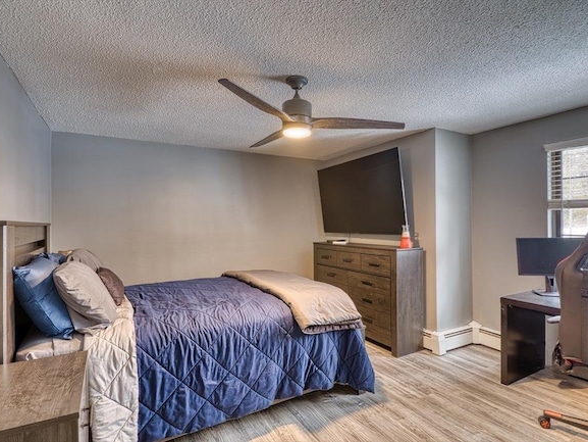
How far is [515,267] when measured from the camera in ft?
10.7

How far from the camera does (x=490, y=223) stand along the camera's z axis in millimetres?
3470

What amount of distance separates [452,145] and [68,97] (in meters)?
3.53

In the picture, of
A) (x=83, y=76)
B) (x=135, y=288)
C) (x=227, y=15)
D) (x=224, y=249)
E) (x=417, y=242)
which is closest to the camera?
(x=227, y=15)

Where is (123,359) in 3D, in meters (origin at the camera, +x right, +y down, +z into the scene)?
(-0.88, 0.72, 1.72)

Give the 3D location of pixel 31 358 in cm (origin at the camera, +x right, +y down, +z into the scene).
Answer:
(-120, 63, 152)

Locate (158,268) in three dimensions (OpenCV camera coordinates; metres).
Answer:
(-1.60, 0.57, 3.93)

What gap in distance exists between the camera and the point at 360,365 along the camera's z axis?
2.43 metres

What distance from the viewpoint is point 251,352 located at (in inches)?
83.3

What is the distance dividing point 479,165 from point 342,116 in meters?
1.71

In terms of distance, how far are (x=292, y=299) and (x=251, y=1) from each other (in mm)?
1769

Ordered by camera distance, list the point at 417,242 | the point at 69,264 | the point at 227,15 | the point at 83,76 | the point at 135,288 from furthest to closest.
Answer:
the point at 417,242, the point at 135,288, the point at 83,76, the point at 69,264, the point at 227,15

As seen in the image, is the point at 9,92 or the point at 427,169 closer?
the point at 9,92

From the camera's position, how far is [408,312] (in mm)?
3336

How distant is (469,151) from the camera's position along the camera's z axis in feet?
11.9

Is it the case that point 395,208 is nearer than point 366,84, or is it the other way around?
point 366,84

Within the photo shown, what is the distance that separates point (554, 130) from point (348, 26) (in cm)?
248

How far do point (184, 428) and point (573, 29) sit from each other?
116 inches

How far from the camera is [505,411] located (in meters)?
2.29

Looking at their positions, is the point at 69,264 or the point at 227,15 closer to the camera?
the point at 227,15

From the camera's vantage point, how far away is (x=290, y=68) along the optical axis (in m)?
2.04

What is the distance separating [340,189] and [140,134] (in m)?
2.48

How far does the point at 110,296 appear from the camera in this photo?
205 centimetres
